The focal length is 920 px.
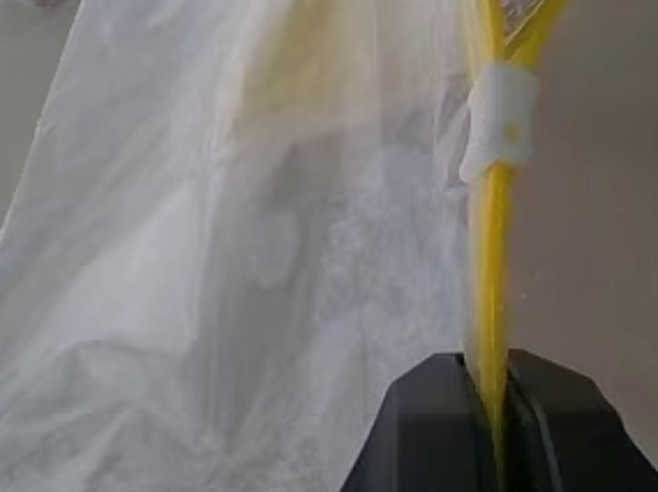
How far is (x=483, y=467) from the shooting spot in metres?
0.071

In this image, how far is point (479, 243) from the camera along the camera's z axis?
3.46 inches

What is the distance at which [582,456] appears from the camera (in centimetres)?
7.1

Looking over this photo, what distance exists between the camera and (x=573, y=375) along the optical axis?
3.19 inches

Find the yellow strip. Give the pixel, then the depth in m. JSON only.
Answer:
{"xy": [485, 236], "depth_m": 0.088}

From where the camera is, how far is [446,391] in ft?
0.256

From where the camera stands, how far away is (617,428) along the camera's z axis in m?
0.073

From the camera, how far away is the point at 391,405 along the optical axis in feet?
0.257

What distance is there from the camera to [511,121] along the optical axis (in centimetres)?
8.8
